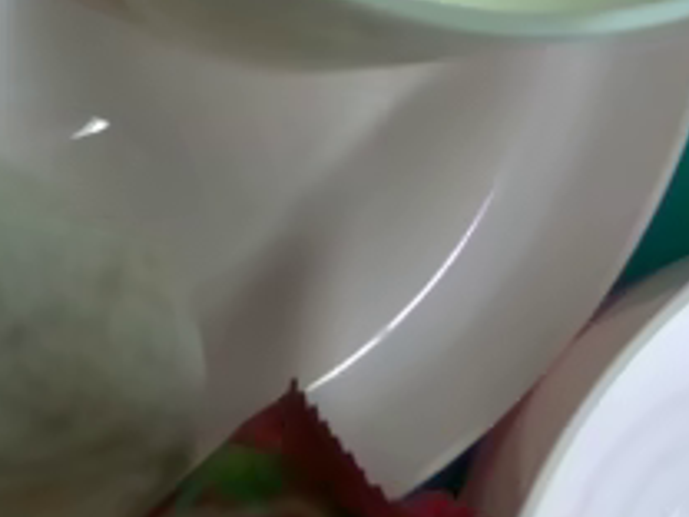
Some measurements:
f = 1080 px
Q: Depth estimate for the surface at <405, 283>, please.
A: 6 in
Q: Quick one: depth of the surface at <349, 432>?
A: 6 in
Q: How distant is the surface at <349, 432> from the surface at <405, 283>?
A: 1 in
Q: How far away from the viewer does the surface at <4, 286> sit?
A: 5 in
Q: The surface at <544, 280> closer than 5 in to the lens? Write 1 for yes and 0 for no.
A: 0
